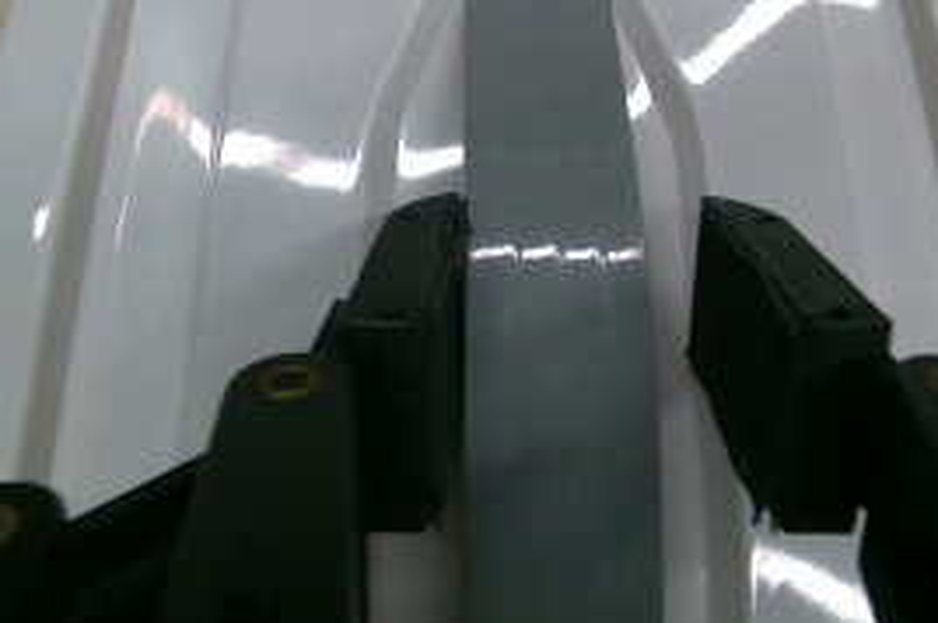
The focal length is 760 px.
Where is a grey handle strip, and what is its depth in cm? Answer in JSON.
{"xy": [561, 484], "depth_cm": 8.4}
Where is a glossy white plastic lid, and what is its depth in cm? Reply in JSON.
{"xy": [222, 113], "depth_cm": 13.2}
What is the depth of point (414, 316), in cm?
7.4
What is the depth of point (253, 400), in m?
0.067
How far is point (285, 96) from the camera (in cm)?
13.4
